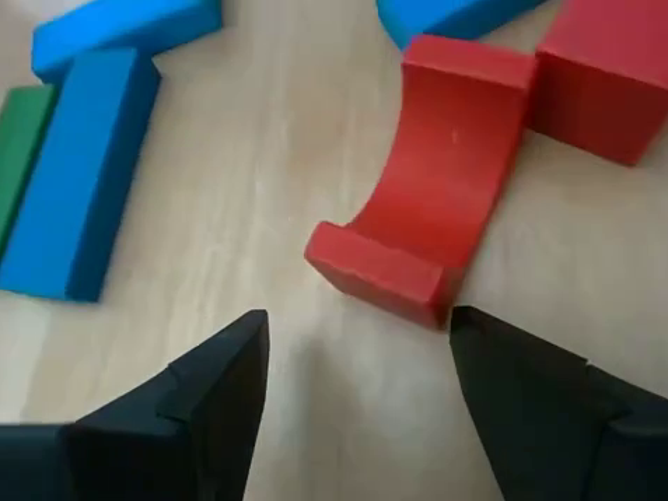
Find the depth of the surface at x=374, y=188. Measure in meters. Maybe 0.129 m.
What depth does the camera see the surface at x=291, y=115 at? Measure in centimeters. 14.4 cm from the camera.
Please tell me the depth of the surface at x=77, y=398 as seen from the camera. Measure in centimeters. It's 13.2 cm away.
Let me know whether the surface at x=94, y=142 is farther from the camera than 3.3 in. yes
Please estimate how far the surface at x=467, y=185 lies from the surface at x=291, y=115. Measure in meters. 0.062 m or so.
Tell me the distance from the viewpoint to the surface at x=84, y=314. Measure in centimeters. I'd say 14.1 cm.
